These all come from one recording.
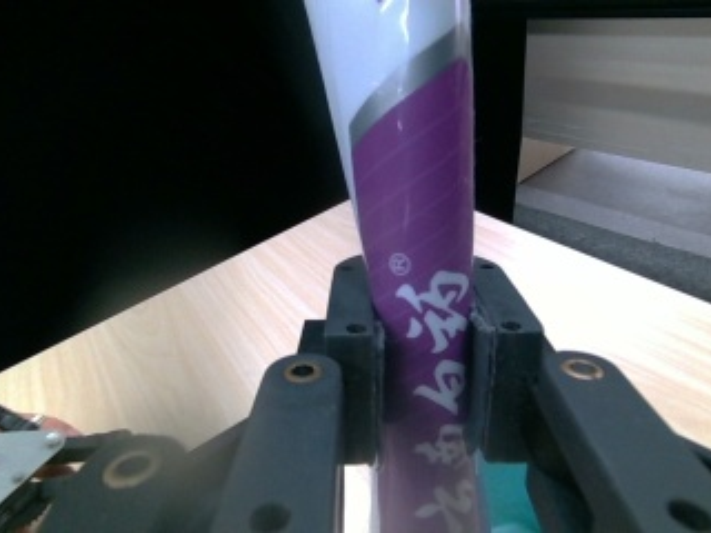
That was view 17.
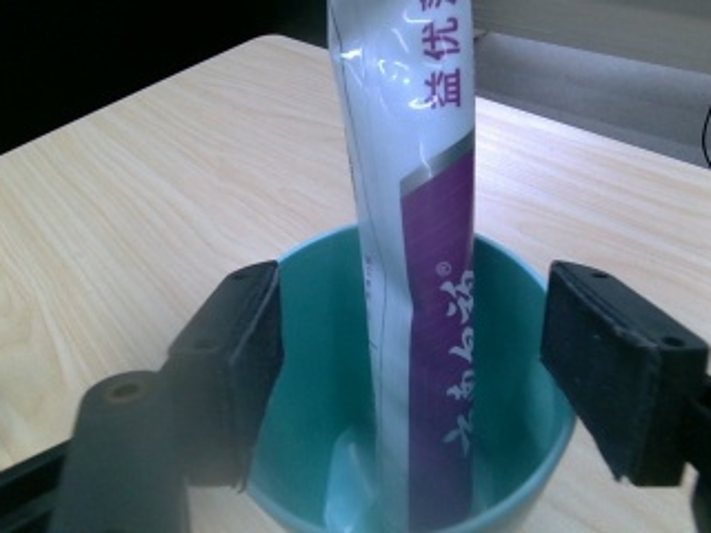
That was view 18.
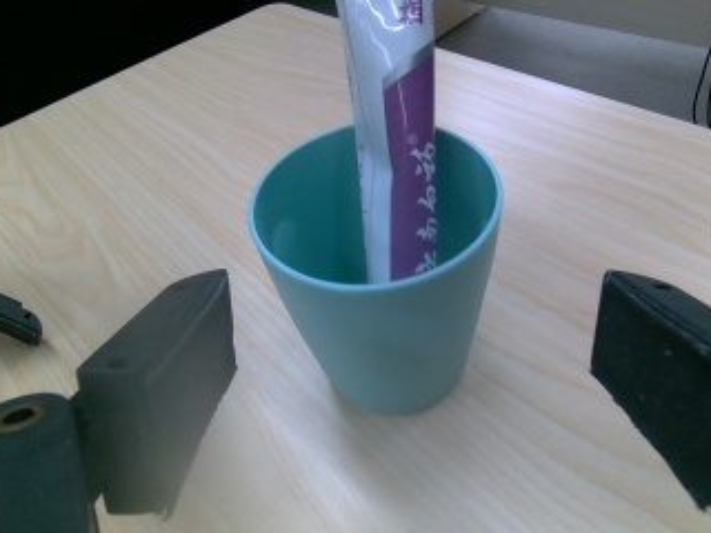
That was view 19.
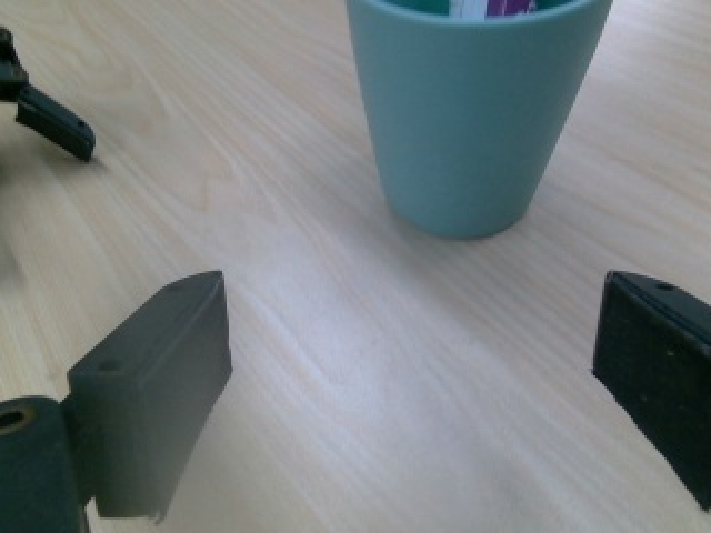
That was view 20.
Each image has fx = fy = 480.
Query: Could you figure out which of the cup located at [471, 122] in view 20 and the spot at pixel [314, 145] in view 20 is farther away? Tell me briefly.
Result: That would be the spot at pixel [314, 145] in view 20.
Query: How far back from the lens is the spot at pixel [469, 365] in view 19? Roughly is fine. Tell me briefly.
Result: Estimated at 23 cm.
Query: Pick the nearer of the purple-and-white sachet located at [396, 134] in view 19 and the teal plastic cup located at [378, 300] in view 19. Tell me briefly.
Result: The teal plastic cup sits closer.
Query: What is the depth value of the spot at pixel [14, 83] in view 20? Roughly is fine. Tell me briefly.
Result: It's roughly 24 cm from the lens.
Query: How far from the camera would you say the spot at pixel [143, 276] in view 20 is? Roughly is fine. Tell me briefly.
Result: Around 22 cm.
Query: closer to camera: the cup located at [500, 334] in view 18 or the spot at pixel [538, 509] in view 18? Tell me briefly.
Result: That's the cup located at [500, 334] in view 18.
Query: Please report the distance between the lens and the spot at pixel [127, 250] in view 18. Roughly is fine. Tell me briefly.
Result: It's roughly 31 cm from the lens.
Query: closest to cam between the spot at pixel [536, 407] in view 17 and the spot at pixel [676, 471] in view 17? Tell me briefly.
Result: That would be the spot at pixel [676, 471] in view 17.
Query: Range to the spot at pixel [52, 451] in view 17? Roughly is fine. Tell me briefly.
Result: Looks like 23 cm.
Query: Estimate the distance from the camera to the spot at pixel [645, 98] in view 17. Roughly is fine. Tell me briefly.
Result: It's about 140 cm away.
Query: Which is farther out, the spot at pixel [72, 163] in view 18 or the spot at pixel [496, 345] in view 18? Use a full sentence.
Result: The spot at pixel [72, 163] in view 18 is the more distant one.
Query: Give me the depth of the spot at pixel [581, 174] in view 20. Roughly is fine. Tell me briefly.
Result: Roughly 23 cm from the viewpoint.
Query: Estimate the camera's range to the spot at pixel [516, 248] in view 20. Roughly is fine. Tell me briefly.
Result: That's 20 cm.
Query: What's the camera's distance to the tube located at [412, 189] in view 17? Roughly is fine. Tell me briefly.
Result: About 8 cm.
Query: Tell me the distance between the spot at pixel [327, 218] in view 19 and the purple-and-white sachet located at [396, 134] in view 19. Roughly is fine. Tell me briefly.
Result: They're about 6 cm apart.
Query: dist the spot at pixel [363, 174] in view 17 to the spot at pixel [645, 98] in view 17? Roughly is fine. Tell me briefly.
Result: Somewhere around 165 cm.
